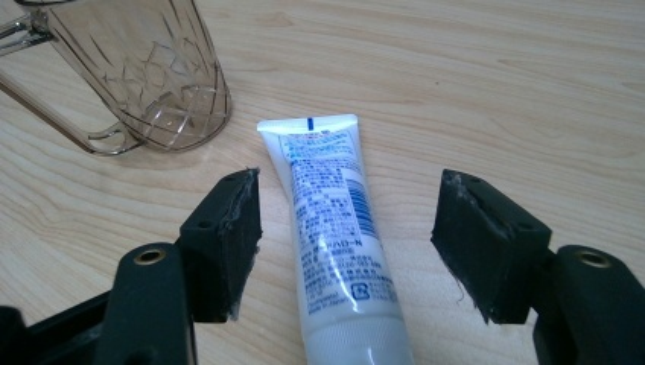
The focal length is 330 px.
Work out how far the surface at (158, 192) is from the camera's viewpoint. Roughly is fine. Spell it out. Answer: Twenty centimetres.
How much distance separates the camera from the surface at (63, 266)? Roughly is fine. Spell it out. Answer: Eighteen centimetres.
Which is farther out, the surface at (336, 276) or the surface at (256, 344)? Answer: The surface at (256, 344).
